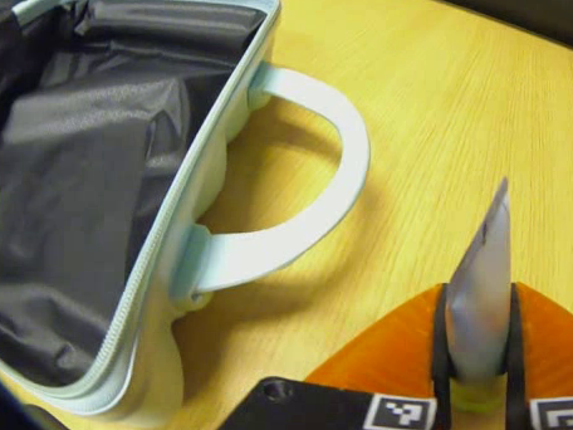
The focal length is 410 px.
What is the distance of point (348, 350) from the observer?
10.7 centimetres

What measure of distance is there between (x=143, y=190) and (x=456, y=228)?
0.18 metres

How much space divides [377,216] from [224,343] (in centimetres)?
11.8

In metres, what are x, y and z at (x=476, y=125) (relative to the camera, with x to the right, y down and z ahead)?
(0.150, -0.081, 0.285)

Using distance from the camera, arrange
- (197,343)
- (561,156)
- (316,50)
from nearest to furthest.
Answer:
(197,343) < (561,156) < (316,50)

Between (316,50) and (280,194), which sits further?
(316,50)

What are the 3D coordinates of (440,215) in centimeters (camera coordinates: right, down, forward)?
(9.0, 0.1, 22.4)

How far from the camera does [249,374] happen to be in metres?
0.17

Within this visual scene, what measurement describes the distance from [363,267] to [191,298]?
9.2 centimetres

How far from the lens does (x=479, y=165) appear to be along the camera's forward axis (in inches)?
9.97

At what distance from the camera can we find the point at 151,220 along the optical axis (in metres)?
0.20

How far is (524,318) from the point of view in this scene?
0.341 ft

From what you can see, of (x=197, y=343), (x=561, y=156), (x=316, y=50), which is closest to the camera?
(x=197, y=343)

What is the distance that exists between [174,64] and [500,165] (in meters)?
0.27

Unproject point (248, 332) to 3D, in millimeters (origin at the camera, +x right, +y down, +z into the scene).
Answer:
(-23, 61, 182)

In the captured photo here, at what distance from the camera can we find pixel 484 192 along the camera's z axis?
9.27 inches

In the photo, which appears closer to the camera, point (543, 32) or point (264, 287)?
point (264, 287)

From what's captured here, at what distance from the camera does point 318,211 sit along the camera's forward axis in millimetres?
169

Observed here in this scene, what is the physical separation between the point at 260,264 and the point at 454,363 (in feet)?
0.27

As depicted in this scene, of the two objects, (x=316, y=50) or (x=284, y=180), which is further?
(x=316, y=50)

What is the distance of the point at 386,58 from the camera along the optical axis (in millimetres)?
353

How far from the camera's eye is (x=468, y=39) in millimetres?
398

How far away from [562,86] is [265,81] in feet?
1.10
